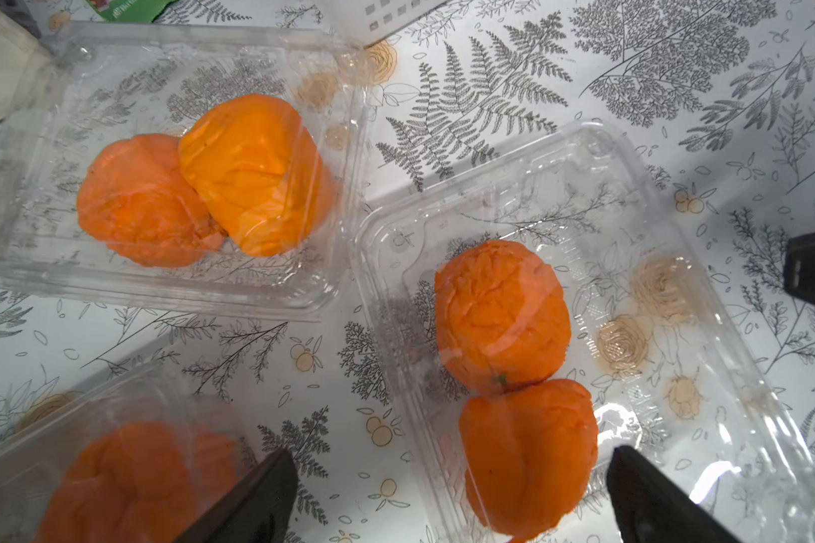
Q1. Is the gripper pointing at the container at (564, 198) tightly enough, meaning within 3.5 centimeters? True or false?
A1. false

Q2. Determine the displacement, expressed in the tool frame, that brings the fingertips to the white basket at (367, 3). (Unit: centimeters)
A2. left by 4.7; up by 12.9; forward by 18.0

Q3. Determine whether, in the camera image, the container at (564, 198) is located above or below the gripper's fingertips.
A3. above

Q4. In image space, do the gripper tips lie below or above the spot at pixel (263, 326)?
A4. below

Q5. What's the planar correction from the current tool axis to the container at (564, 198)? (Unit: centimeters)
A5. right by 7.1; up by 3.1

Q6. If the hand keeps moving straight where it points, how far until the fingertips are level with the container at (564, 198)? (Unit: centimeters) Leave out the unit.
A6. 14.1

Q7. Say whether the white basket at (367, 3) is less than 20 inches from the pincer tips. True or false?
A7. true

